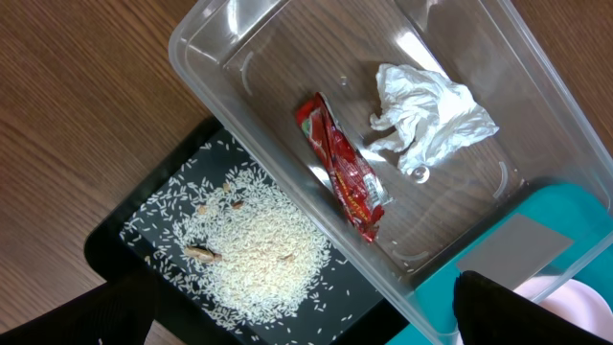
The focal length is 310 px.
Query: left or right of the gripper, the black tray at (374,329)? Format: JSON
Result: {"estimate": "right"}
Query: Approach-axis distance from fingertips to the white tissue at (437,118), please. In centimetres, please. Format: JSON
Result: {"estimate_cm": 16.9}
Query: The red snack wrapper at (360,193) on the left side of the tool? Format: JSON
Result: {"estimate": false}
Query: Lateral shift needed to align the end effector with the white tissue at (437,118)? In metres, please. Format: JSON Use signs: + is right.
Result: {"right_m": 0.102}
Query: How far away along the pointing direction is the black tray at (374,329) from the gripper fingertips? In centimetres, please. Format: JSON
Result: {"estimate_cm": 15.2}
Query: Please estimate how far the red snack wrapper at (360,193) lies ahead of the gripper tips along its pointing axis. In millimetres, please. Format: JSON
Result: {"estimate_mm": 176}
